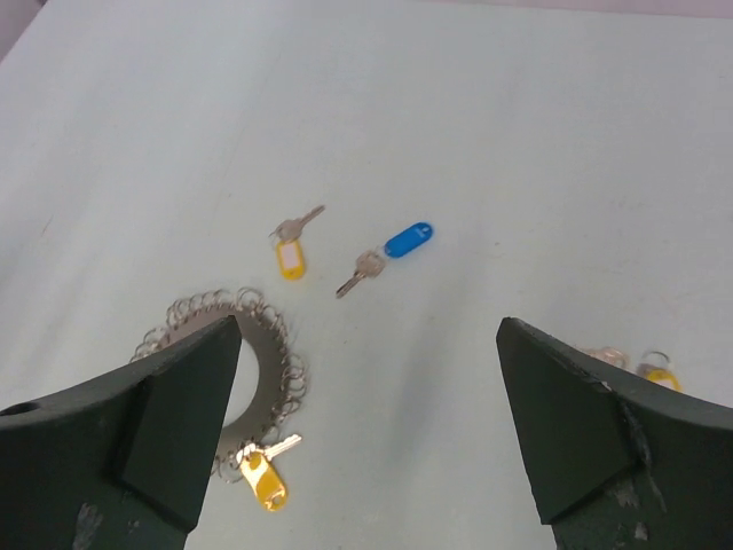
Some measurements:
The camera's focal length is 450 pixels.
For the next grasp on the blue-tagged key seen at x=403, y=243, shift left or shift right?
Right for the blue-tagged key seen at x=403, y=243.

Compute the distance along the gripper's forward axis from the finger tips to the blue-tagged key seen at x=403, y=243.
19.9 centimeters along the approach axis.

